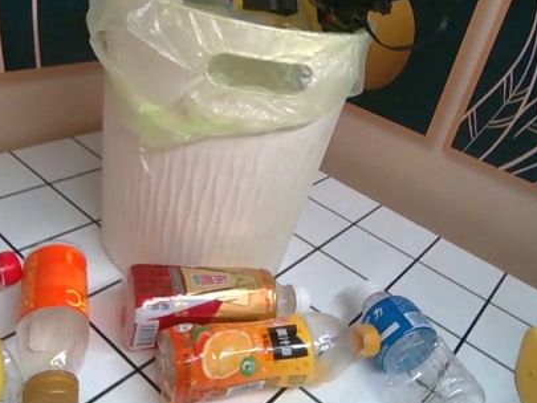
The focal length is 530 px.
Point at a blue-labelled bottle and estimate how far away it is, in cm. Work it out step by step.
Position in the image: (430, 377)
Edge pixels: (385, 372), (441, 339)
Apparent size = sqrt((441 - 385)^2 + (372 - 339)^2) = 65 px
Actual size ≈ 6.4 cm
Distance from the camera = focal length * actual size / apparent size = 530 * 6.4 / 65 = 52.2 cm
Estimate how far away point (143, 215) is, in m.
0.51
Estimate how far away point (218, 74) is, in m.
0.42
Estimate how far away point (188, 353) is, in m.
0.41
